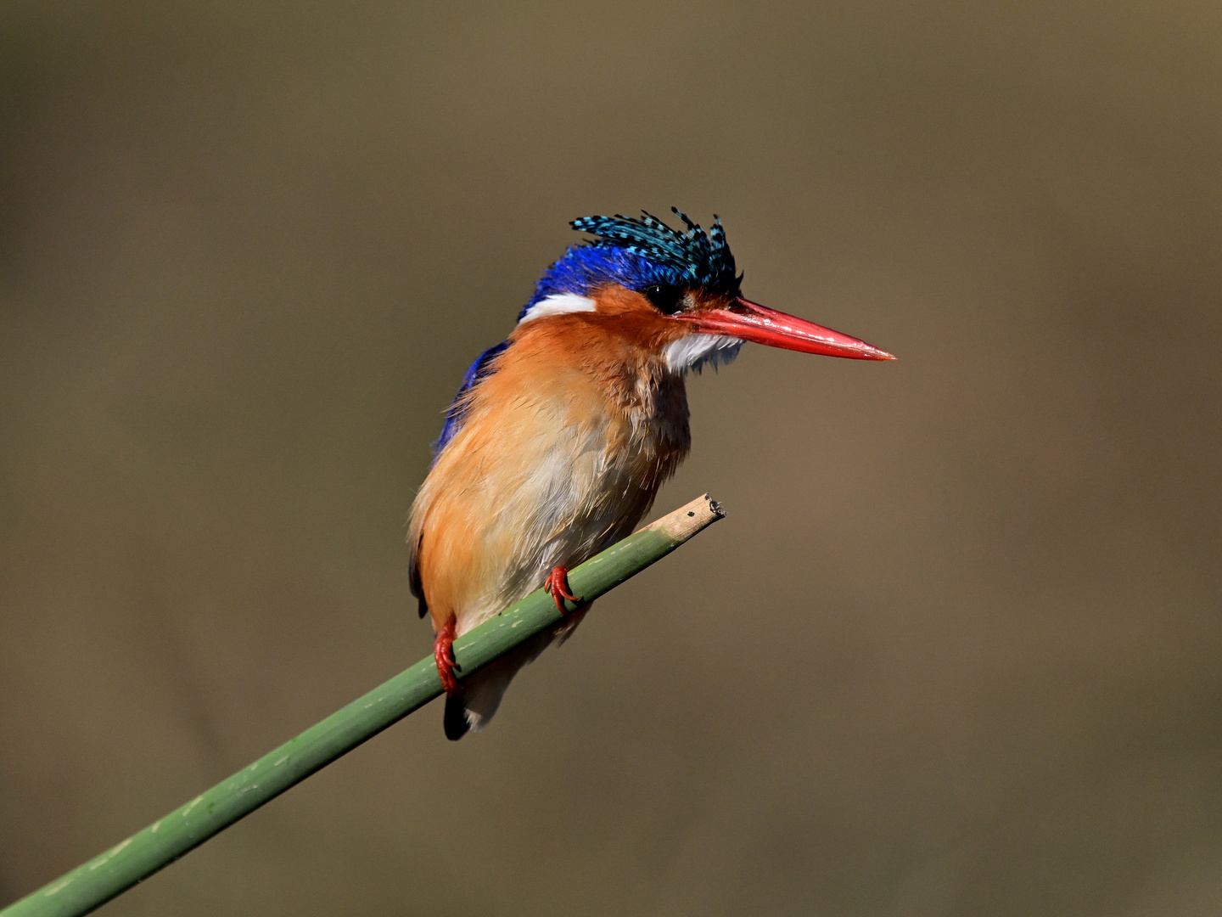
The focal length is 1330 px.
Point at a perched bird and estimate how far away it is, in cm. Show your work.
Location: (577, 430)
Opposite edges: (445, 730), (720, 220)
Span in the image = √((720 − 445)² + (730 − 220)²) = 579 px
Actual span ≈ 9.5 cm
Depth = focal length × actual span / span in the image = 1330 × 9.5 / 579 = 21.8 cm
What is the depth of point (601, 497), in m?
0.204
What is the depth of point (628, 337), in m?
0.228
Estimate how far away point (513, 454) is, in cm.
20.7
